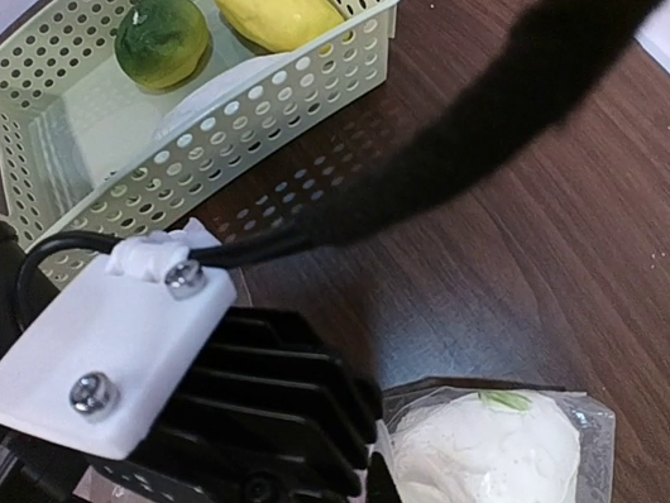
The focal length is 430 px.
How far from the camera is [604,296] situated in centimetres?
22.8

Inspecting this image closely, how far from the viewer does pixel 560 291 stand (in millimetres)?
233

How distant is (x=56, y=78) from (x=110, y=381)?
366mm

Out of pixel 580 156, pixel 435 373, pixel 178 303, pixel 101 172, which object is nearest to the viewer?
pixel 178 303

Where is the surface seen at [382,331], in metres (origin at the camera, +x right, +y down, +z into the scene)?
(0.027, 0.046, 0.241)

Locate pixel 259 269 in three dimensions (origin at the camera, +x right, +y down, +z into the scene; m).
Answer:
(-0.046, 0.011, 0.261)

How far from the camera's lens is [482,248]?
0.806 ft

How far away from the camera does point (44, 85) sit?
0.298 m

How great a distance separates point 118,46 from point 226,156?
0.441 feet

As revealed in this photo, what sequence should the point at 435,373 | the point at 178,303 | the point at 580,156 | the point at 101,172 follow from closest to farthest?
the point at 178,303, the point at 435,373, the point at 580,156, the point at 101,172

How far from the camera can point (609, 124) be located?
25.5 centimetres

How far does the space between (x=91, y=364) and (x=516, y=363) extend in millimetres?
224

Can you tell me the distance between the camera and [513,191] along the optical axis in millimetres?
252

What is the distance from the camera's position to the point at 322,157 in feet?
0.898

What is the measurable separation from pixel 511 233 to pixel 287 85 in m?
0.157

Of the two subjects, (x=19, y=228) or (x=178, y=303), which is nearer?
(x=178, y=303)

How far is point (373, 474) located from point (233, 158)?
0.710 ft

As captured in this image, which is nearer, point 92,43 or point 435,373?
point 435,373

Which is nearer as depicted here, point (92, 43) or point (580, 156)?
point (580, 156)

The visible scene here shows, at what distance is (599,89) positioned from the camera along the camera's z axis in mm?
264

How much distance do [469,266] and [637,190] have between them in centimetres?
13.7

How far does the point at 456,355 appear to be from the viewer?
0.232m

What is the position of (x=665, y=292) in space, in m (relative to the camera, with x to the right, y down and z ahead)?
(0.216, 0.028, 0.222)
